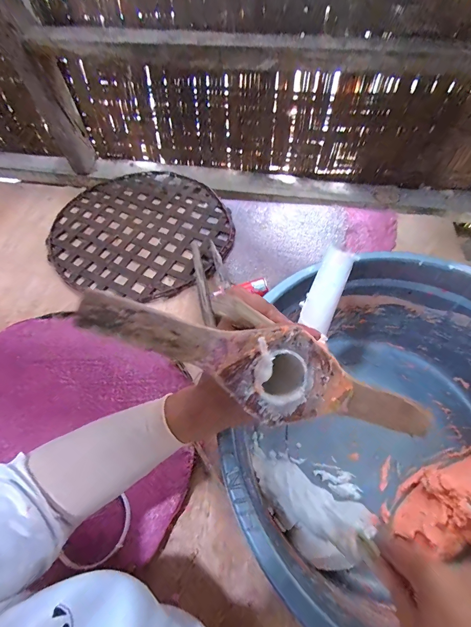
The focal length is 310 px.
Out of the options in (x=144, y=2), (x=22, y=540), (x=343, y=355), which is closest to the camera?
(x=22, y=540)

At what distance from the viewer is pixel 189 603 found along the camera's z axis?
358 millimetres

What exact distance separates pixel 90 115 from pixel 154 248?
48.0cm

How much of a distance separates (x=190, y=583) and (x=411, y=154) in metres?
0.921

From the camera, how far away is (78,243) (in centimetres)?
67.1

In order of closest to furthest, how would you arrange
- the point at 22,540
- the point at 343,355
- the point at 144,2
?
the point at 22,540 → the point at 343,355 → the point at 144,2

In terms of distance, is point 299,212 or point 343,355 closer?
point 343,355

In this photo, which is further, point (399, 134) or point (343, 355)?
point (399, 134)

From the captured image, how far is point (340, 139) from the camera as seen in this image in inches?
29.21

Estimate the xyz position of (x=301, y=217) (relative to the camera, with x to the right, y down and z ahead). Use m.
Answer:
(0.148, -0.217, 0.709)

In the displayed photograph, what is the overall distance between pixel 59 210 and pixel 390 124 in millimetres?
784

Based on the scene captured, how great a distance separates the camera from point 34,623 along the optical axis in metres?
0.209

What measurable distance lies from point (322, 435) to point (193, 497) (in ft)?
0.656

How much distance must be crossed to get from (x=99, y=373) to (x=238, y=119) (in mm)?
661

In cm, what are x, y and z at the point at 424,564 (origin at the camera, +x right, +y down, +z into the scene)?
(11.7, 15.6, 19.5)

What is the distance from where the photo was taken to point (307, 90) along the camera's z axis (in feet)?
2.179

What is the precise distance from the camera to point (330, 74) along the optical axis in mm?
634

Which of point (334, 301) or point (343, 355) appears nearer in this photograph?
point (334, 301)

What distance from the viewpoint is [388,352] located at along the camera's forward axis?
523mm

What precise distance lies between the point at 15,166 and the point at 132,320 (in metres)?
0.993

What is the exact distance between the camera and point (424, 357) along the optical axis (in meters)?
0.505

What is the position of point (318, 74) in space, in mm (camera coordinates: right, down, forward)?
(167, -483, 635)

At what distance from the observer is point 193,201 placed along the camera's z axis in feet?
2.421
